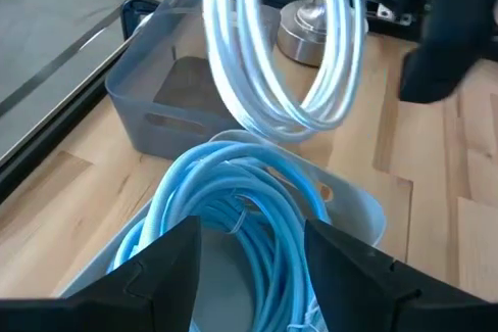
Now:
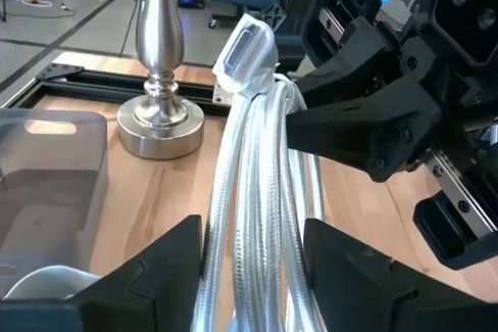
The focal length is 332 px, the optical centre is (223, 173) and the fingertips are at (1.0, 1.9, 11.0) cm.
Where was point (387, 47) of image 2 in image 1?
out of view
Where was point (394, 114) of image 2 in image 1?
out of view
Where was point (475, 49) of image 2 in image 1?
out of view
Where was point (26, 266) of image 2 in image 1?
[208, 125]
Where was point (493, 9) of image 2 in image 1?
out of view
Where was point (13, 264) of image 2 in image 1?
[200, 121]
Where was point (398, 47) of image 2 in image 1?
out of view
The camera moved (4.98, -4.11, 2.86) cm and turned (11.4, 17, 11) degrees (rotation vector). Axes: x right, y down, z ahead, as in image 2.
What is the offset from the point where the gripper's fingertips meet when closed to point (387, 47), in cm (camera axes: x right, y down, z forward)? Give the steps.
Match in image 1: out of view, so can't triangulate
Depth by eye ~ 17.5 cm
Right of the camera = (x - centre x) * depth / focal length = (387 - 223) * 17.5 / 332 = 8.6 cm
Down from the camera = (y - centre y) * depth / focal length = (47 - 173) * 17.5 / 332 = -6.6 cm
From the fingertips = (right, down, depth) - fingertips = (8.6, -6.6, 17.5) - (1.0, 1.9, 11.0) = (7.6, -8.5, 6.5) cm
Would the fingertips close on that exact spot? no
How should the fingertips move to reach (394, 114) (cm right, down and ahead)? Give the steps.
Match in image 1: out of view, so can't triangulate
Depth by eye ~ 15.5 cm
Right of the camera = (x - centre x) * depth / focal length = (394 - 223) * 15.5 / 332 = 8.0 cm
Down from the camera = (y - centre y) * depth / focal length = (114 - 173) * 15.5 / 332 = -2.8 cm
From the fingertips = (right, down, depth) - fingertips = (8.0, -2.8, 15.5) - (1.0, 1.9, 11.0) = (7.0, -4.7, 4.5) cm
Would the fingertips close on that exact spot? no
